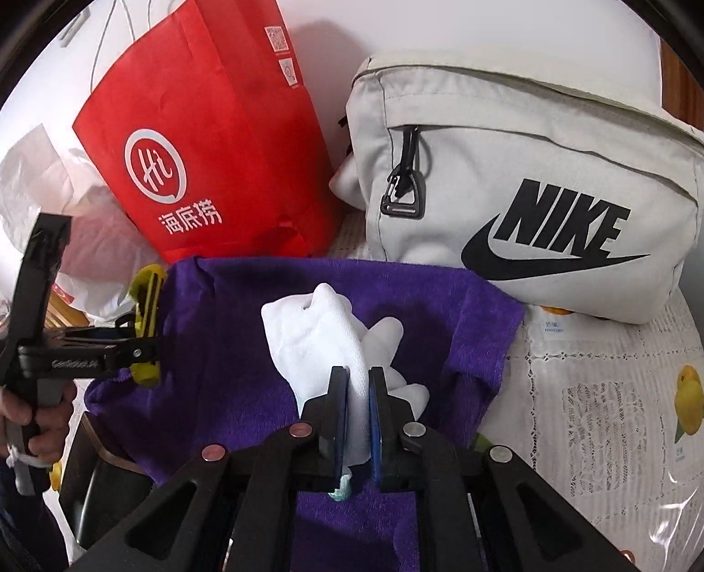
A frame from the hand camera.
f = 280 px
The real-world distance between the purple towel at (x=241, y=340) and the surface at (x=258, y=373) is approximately 4.1 centimeters.
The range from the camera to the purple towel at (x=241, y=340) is 23.2 centimeters.
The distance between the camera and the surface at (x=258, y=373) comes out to 20.6 centimeters.
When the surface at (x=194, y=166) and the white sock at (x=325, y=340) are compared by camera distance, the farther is the surface at (x=194, y=166).
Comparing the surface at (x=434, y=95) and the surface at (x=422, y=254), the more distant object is the surface at (x=422, y=254).
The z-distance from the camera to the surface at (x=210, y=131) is 16.3 centimeters.
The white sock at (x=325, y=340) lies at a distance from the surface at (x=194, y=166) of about 17.8 centimeters.
